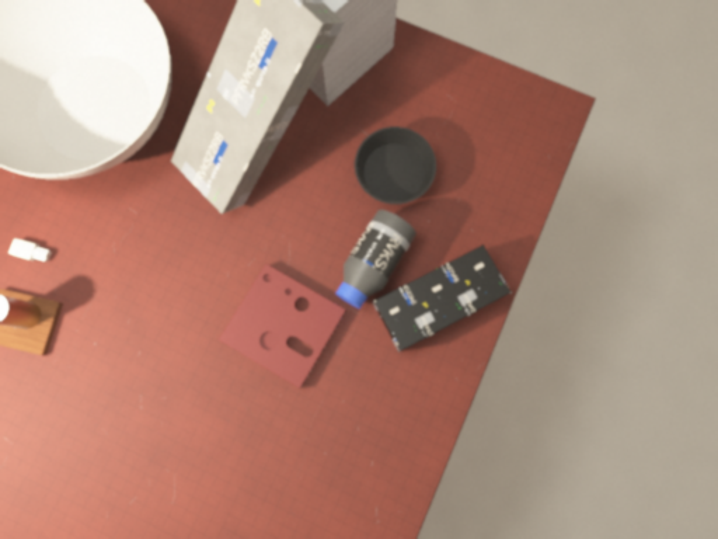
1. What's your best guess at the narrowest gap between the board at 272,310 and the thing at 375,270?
8 millimeters.
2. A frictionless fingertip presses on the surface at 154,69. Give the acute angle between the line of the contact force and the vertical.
52°.
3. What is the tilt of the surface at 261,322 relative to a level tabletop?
0°.
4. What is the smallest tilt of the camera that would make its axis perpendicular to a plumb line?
79°.
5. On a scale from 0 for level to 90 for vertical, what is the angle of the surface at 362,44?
90°.
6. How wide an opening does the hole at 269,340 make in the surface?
20 millimeters.
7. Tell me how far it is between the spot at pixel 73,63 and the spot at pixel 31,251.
229 millimeters.
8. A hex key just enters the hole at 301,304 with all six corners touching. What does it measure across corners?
16 millimeters.
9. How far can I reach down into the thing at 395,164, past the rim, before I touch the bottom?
22 millimeters.
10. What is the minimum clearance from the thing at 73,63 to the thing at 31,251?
79 millimeters.
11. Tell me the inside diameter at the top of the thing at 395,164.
84 millimeters.
